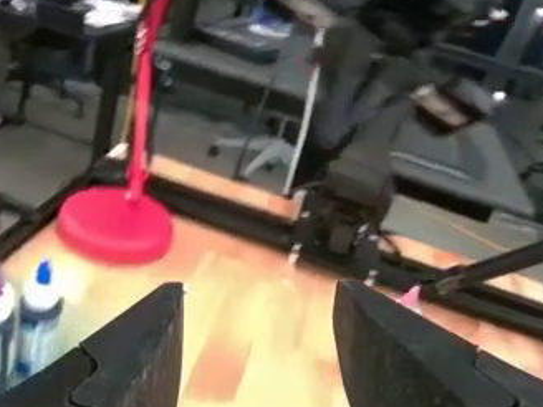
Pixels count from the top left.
1. what depth is the spot at 209,346 at
I need it in centimeters.
55.0
2. I need the depth offset of the spot at 187,71 relative to the spot at 197,212, please. I need it in centimeters.
29.0
3. Would you say the spot at 216,366 or the spot at 295,300 is farther from the camera?
spot at 295,300
4. Identify whichever of the spot at 431,196 and the spot at 442,258 lies farther from the camera.
spot at 431,196
5. Estimate the distance that separates the spot at 209,346 and the spot at 442,258. I need it in centimeters.
46.7
6. Kindly provide the distance between the spot at 431,196 and the spot at 216,366. I need it in centimeters.
63.2
